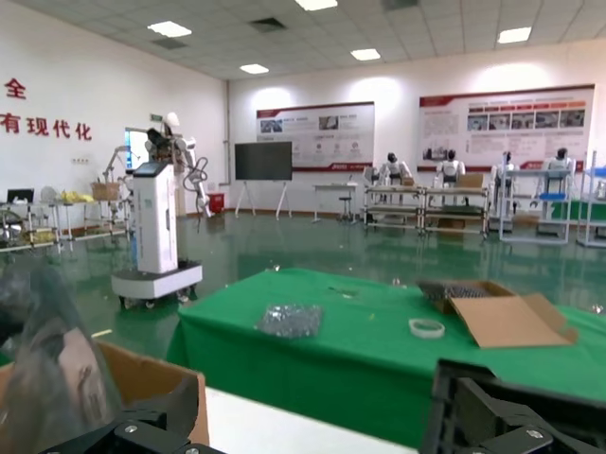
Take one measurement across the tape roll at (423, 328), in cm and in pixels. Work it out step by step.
Real size: about 9.4 cm
Edge pixels: (410, 328), (445, 328)
Apparent size = 445 - 410 = 35 px
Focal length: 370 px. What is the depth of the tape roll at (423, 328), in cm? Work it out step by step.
Distance = focal length * real size / apparent size = 370 * 9.4 / 35 = 99.4 cm
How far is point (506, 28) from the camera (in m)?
5.419
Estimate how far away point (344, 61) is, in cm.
675.5
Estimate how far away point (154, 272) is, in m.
3.001
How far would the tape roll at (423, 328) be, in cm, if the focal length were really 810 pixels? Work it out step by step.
Distance = focal length * real size / apparent size = 810 * 9.4 / 35 = 217.5 cm
